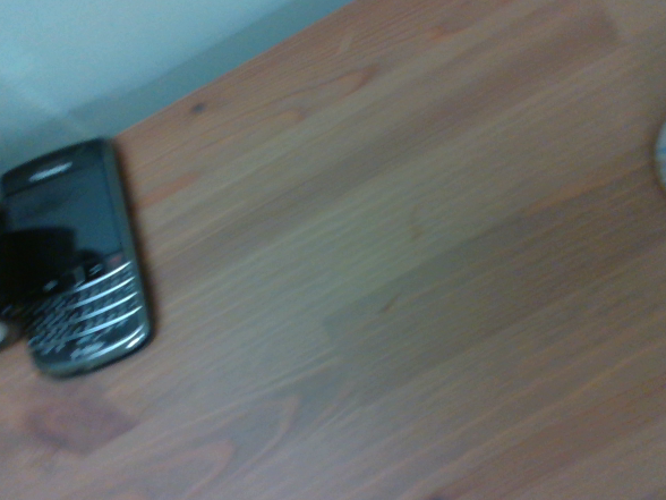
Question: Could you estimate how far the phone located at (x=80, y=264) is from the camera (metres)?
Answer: ~0.397 m

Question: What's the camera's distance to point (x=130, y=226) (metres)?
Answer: ~0.405 m

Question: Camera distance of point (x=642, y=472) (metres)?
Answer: ~0.333 m

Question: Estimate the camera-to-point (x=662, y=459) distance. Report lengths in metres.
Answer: ~0.333 m

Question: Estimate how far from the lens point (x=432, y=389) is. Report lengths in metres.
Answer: ~0.356 m

